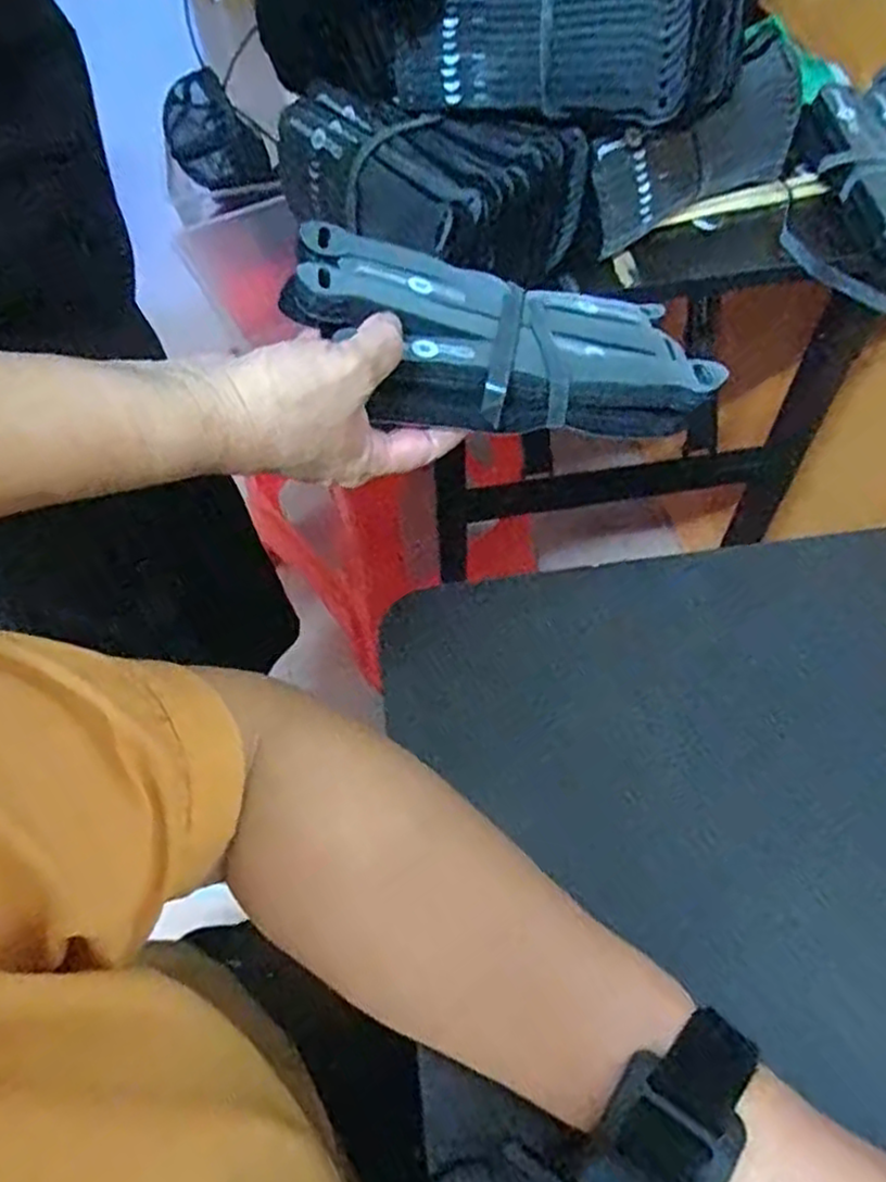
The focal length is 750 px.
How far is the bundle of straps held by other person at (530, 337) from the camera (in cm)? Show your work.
Edge pixels: (282, 288), (716, 394)
True size ≈ 23.6 cm
Size in the image = √((716 - 282)² + (394 - 288)²) = 447 px
Depth = focal length × true size / size in the image = 750 × 23.6 / 447 = 39.6 cm
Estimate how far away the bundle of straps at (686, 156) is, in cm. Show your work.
Edge pixels: (601, 230), (799, 75)
True size ≈ 18.4 cm
Size in the image = √((799 - 601)² + (230 - 75)²) = 251 px
Depth = focal length × true size / size in the image = 750 × 18.4 / 251 = 55.0 cm
